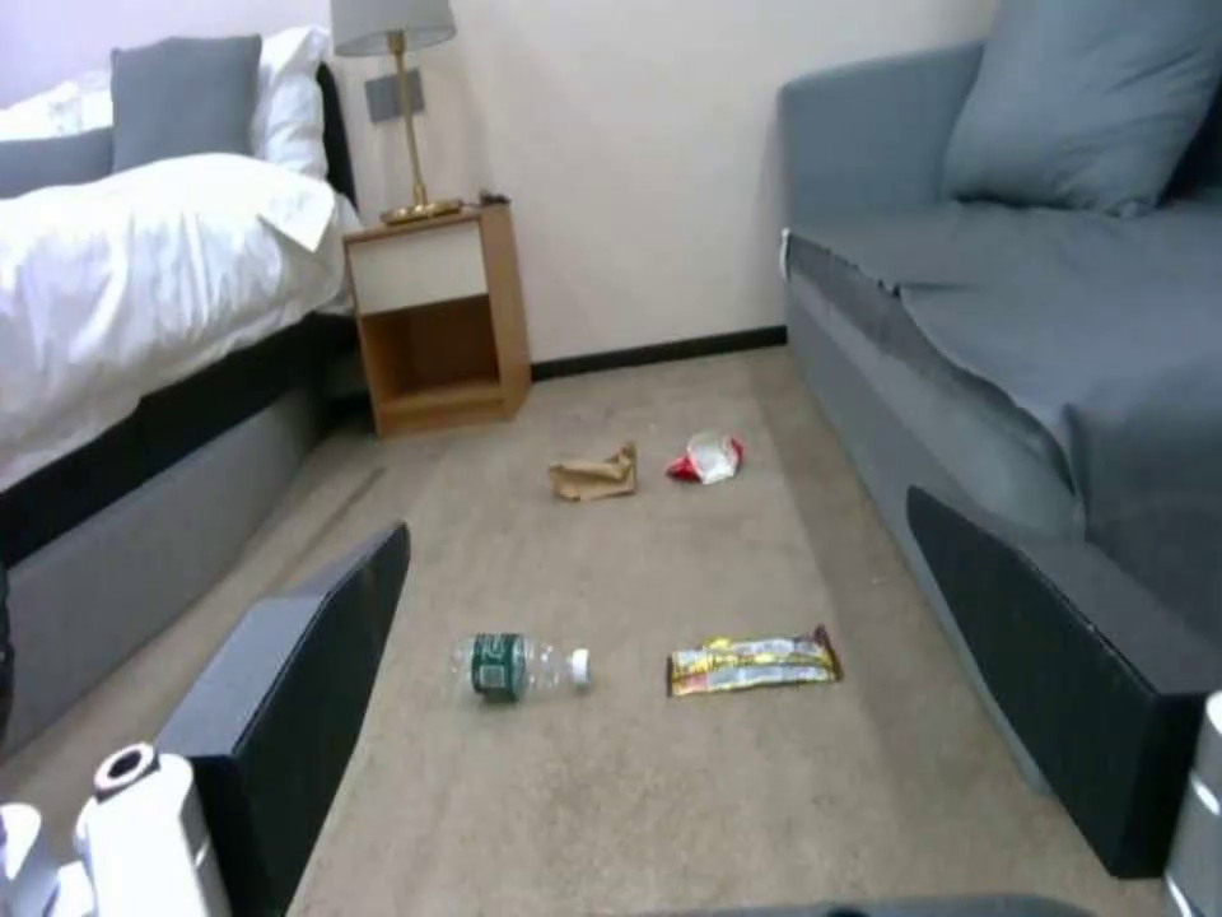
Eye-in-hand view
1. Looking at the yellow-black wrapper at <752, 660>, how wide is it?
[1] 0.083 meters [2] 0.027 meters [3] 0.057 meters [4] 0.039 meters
[3] 0.057 meters
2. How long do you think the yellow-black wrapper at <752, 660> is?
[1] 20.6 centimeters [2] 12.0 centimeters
[1] 20.6 centimeters
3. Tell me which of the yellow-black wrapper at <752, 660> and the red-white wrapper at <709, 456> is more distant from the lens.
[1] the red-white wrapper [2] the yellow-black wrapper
[1] the red-white wrapper
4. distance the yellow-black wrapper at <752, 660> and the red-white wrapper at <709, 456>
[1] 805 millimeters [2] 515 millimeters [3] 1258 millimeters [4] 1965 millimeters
[2] 515 millimeters
